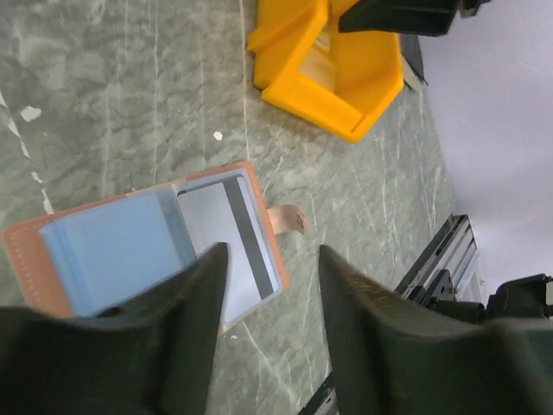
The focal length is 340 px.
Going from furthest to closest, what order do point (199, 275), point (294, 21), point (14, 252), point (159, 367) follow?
point (294, 21) → point (14, 252) → point (199, 275) → point (159, 367)

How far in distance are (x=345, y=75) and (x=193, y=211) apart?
212mm

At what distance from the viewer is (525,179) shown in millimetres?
577

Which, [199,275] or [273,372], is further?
[273,372]

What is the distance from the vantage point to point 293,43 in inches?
9.21

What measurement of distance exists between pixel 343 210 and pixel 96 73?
246mm

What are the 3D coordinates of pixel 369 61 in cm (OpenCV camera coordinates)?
(8.6, -13.5, 30.8)

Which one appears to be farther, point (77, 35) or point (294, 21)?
point (294, 21)

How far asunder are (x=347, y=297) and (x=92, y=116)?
0.17 m

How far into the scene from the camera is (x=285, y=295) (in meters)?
0.27

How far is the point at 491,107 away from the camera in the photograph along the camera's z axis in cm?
56.8

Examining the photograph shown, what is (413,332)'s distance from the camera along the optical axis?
0.06m

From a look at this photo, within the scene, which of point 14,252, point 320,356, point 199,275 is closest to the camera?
point 199,275

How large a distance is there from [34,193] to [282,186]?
0.573 ft

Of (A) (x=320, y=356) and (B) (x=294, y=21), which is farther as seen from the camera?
(A) (x=320, y=356)

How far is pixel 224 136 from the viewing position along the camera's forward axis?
0.812 feet

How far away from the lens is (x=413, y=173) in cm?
49.1

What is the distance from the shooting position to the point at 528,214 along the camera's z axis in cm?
59.4

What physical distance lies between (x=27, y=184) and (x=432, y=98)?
62.9 centimetres

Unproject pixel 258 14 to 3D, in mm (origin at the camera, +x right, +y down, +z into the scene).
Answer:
(-14, -167, 286)

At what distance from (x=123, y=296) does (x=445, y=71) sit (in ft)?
2.07

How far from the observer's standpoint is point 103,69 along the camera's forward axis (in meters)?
0.19

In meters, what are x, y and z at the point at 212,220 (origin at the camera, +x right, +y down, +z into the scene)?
(-0.040, 0.007, 0.215)
